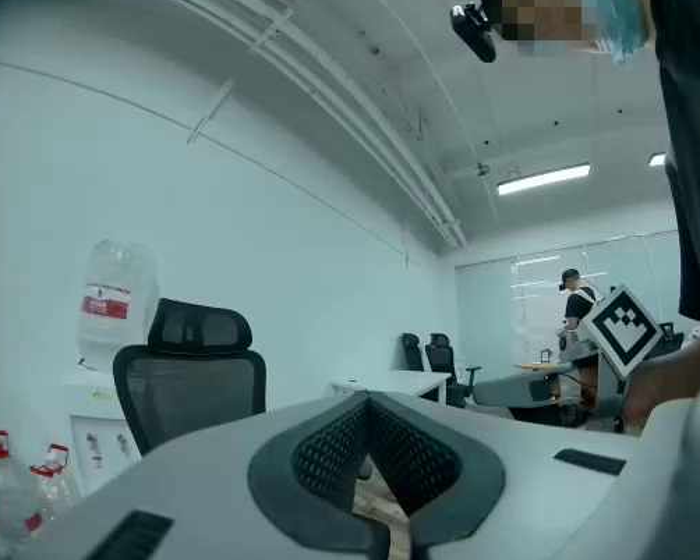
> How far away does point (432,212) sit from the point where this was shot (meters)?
Around 2.782 meters
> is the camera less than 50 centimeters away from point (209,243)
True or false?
False
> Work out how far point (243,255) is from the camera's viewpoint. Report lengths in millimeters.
Around 1198 millimeters
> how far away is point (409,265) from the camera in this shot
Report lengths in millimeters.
Around 2825 millimeters
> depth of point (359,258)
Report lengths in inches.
Around 80.0 inches
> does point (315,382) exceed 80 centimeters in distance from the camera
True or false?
True
